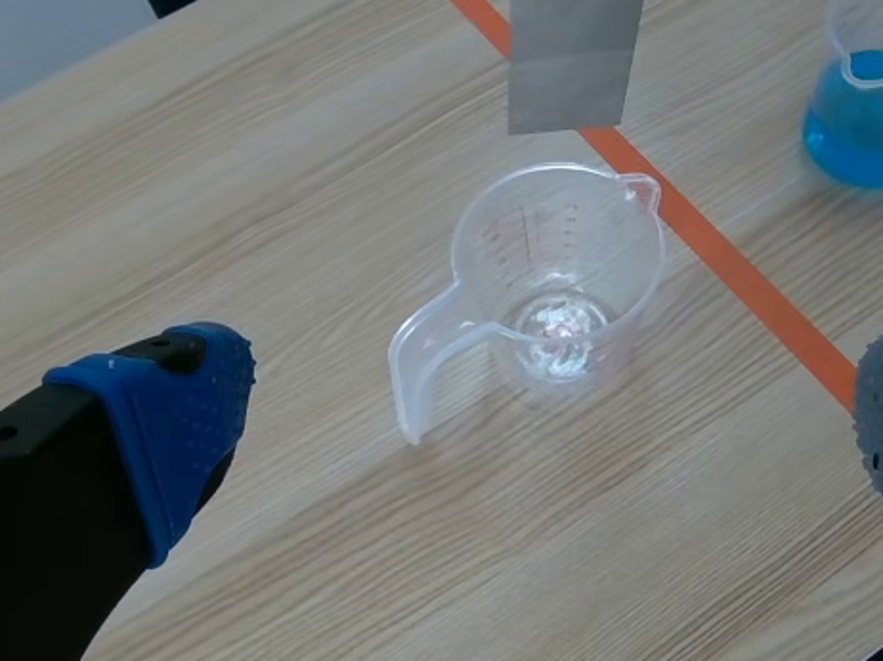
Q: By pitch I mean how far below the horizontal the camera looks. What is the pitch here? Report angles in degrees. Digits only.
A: 61
